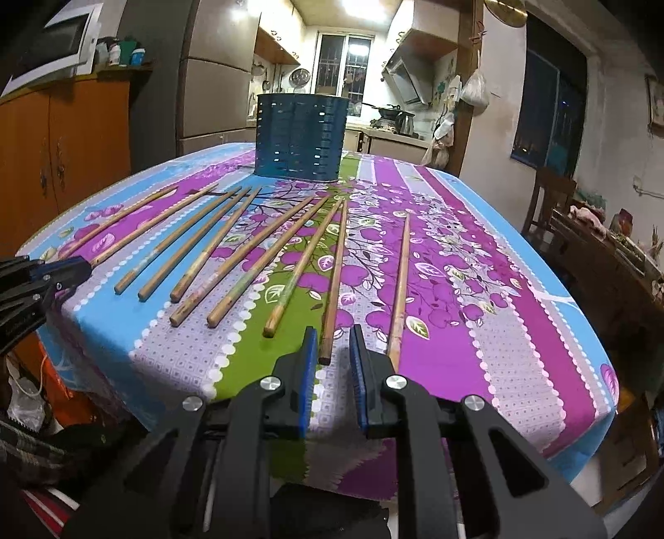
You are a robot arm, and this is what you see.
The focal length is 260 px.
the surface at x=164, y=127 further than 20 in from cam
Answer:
Yes
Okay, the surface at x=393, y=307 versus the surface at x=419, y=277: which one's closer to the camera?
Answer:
The surface at x=393, y=307
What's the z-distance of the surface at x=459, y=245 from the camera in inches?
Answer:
10.4 in
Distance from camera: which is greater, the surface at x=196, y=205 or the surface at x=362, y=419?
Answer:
The surface at x=196, y=205
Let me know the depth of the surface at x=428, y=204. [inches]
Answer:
14.6 in
